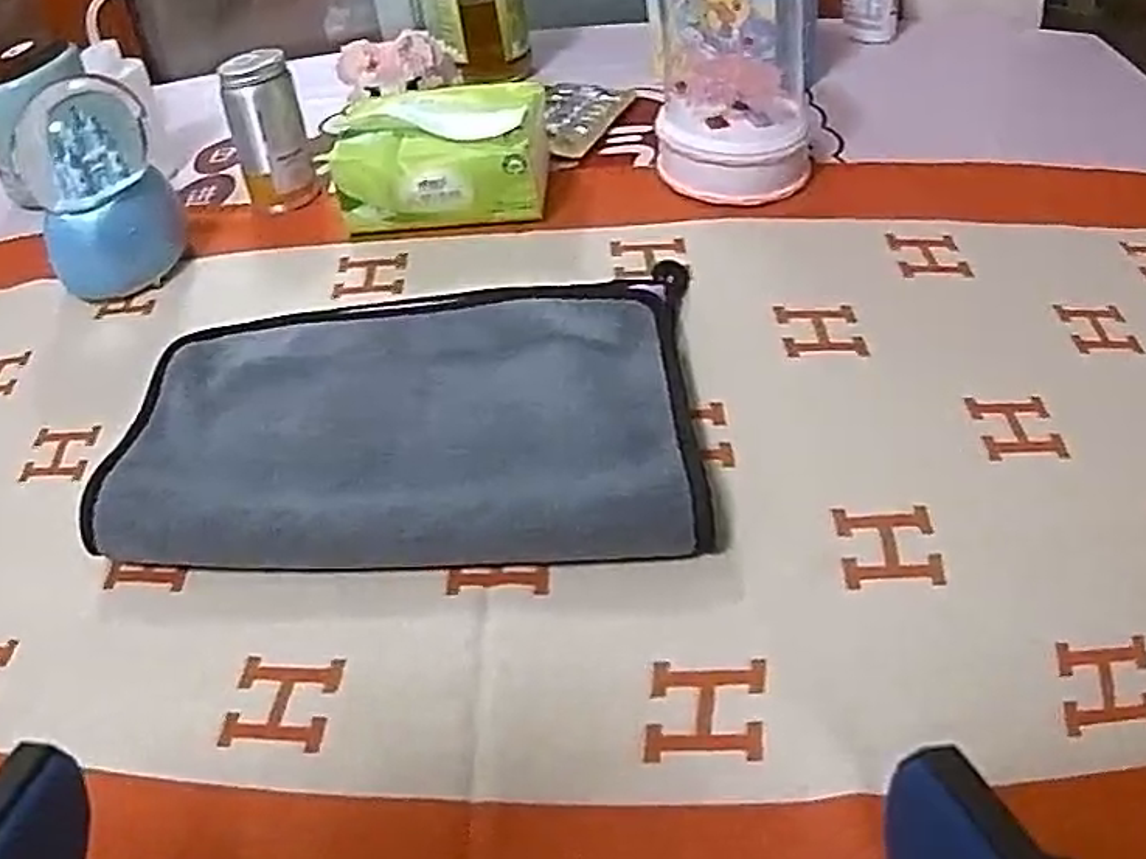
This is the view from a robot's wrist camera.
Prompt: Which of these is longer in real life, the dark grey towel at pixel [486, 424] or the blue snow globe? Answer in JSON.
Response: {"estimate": "dark grey towel"}

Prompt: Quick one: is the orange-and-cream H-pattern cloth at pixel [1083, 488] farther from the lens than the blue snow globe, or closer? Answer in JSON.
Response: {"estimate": "closer"}

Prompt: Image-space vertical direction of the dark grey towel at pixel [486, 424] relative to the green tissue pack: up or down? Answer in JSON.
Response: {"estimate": "down"}

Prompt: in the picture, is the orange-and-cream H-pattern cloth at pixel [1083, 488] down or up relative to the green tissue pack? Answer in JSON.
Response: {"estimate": "down"}

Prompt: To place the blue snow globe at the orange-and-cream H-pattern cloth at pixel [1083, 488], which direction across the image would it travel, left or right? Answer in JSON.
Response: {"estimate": "right"}

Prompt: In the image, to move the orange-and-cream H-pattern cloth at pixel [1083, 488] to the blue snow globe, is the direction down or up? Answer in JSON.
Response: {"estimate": "up"}

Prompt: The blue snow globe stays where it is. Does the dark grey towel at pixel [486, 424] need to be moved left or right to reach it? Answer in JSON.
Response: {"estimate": "left"}

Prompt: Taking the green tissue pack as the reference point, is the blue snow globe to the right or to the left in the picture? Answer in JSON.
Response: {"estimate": "left"}

